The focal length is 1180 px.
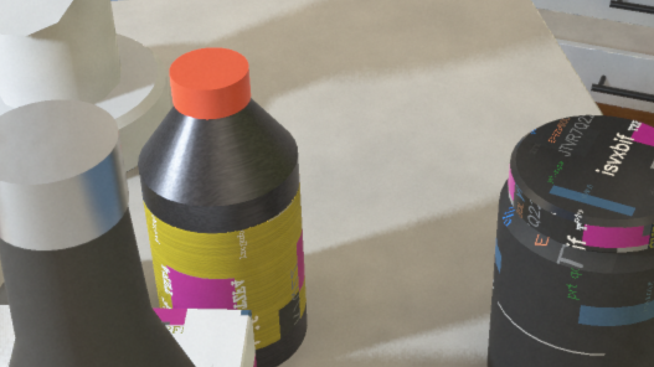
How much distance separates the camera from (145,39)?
725 millimetres

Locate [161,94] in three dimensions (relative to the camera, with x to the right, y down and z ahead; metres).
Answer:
(-0.087, -0.047, 0.619)

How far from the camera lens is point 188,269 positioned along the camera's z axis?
465 mm

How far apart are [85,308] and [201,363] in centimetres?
17.2

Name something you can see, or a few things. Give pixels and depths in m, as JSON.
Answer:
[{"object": "bottle", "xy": [226, 203], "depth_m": 0.443}, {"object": "jar", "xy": [591, 273], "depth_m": 0.412}]

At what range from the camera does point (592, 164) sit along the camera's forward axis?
1.401 ft

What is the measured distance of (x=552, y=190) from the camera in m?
0.42

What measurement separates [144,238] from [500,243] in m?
0.20

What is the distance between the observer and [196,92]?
0.43 meters

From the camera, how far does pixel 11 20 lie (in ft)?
1.80

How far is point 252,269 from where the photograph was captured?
466 mm

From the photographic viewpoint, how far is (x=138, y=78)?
0.62 meters

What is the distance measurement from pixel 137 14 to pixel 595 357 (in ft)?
1.37

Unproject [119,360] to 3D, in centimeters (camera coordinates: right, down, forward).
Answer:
(-4.6, 3.9, 26.3)
